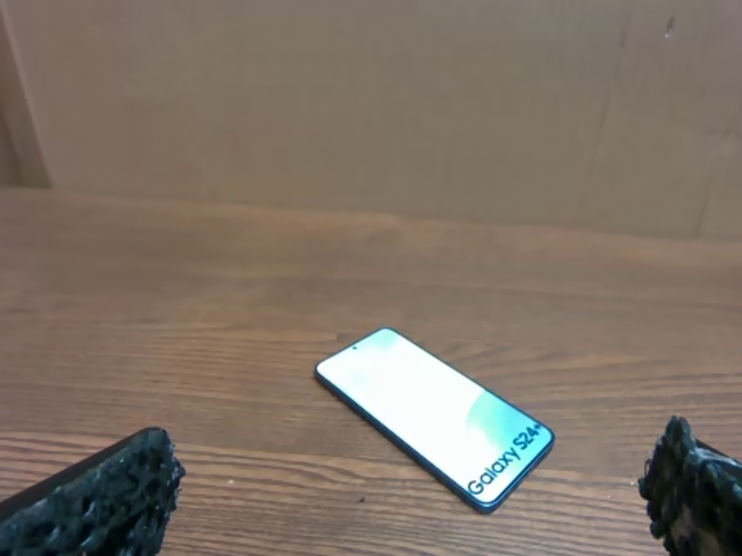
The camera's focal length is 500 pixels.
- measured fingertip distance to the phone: 22.8 cm
